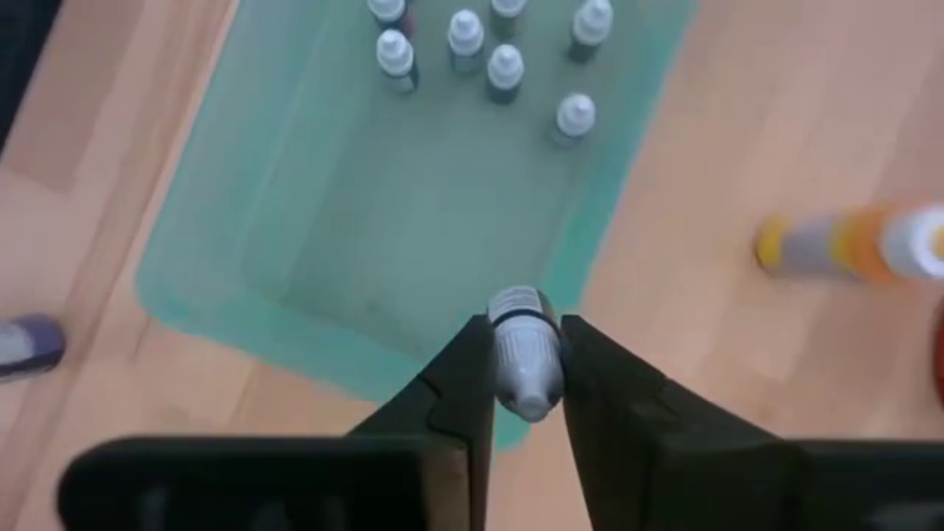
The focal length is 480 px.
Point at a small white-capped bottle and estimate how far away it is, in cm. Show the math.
Position in the image: (575, 118)
Opposite edges: (555, 115), (594, 124)
Size in pixels = sqrt((594 - 555)**2 + (124 - 115)**2) = 40 px
Physical size ~ 1.9 cm
Depth = focal length * physical size / size in pixels = 480 * 1.9 / 40 = 22.8 cm
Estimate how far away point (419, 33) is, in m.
0.270
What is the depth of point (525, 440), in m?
0.275
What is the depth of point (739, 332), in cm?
27.2
